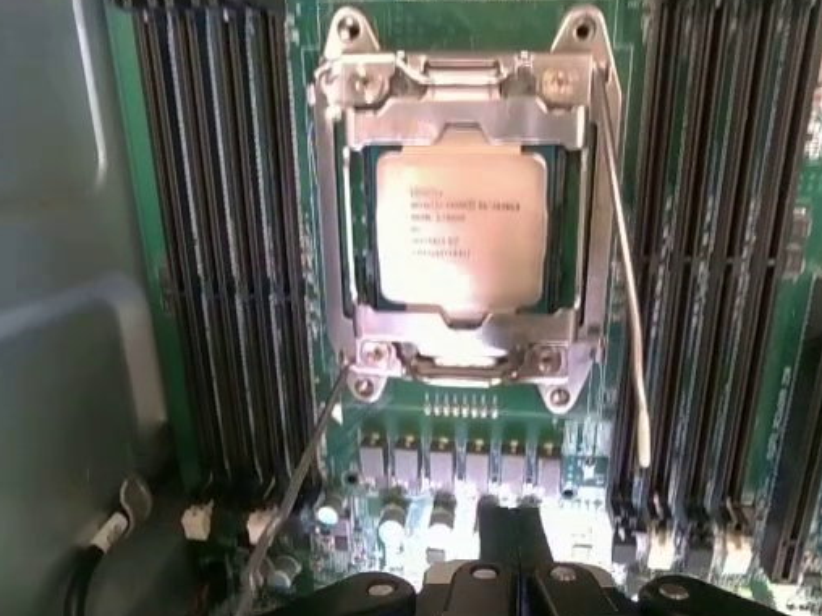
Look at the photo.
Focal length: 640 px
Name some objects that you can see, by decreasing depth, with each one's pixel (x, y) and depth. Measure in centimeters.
- black memory slot: [290, 304], 17.7 cm
- black memory slot: [201, 172], 16.5 cm
- black memory slot: [262, 131], 16.2 cm
- black memory slot: [237, 144], 16.1 cm
- black memory slot: [162, 110], 16.0 cm
- metal CPU socket: [461, 220], 15.8 cm
- silver CPU processor: [434, 210], 15.8 cm

